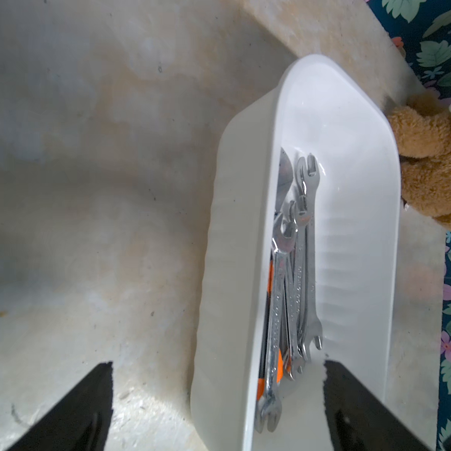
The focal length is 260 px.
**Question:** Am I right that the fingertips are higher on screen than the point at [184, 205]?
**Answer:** No.

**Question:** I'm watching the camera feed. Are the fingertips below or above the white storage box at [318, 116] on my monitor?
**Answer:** In the photo, the fingertips are below the white storage box at [318, 116].

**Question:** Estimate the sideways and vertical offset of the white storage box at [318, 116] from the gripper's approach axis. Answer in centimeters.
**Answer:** In gripper coordinates, pointing the fingers straight at the white storage box at [318, 116] calls for a shift of 7 cm to the right and 7 cm up.

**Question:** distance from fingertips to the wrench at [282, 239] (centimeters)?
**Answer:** Around 13 cm to the wrench at [282, 239].

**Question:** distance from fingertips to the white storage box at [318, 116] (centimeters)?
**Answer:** Around 17 cm to the white storage box at [318, 116].

